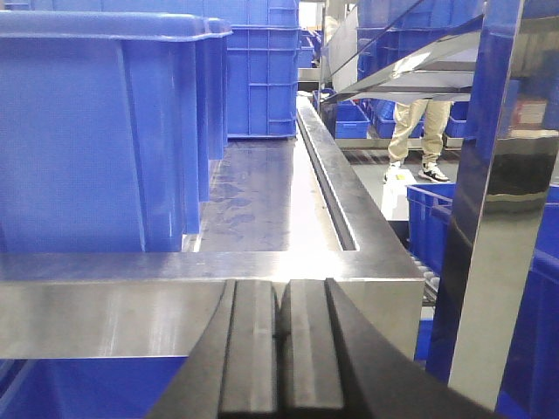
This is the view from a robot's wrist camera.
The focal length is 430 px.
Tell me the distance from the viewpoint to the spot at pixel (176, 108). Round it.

~29 cm

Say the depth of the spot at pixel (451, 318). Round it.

~30 cm

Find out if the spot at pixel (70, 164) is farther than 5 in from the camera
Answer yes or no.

Yes

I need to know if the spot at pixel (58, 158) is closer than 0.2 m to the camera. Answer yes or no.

No

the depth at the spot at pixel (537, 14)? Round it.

~21 cm

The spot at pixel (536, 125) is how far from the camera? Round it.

~23 cm

